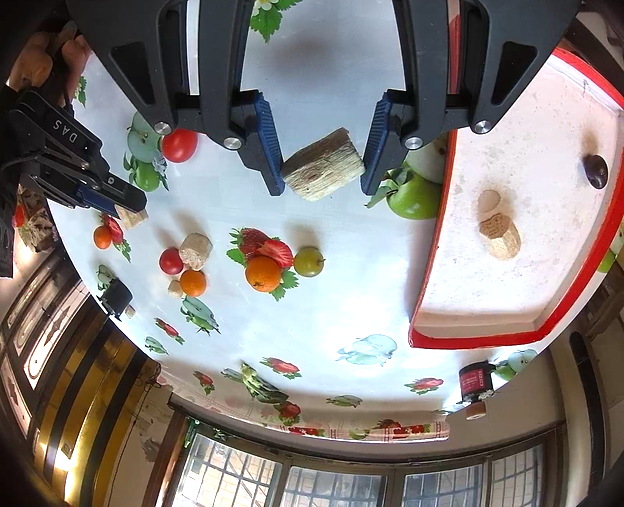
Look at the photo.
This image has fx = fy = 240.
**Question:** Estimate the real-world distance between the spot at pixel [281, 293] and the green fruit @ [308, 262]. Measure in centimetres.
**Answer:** 8

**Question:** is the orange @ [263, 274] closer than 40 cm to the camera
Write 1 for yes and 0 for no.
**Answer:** 1

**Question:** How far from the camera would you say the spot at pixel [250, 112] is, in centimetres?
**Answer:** 7

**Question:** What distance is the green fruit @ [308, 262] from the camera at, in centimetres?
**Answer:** 21

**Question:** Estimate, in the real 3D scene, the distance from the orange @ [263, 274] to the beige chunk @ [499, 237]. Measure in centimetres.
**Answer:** 20

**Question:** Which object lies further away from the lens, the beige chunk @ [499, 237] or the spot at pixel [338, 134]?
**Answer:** beige chunk @ [499, 237]

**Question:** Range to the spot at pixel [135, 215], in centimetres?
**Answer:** 15

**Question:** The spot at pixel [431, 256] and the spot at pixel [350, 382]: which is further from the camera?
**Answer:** spot at pixel [350, 382]

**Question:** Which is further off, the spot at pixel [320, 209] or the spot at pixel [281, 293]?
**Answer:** spot at pixel [281, 293]

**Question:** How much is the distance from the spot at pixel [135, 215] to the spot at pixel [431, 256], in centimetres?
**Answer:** 24

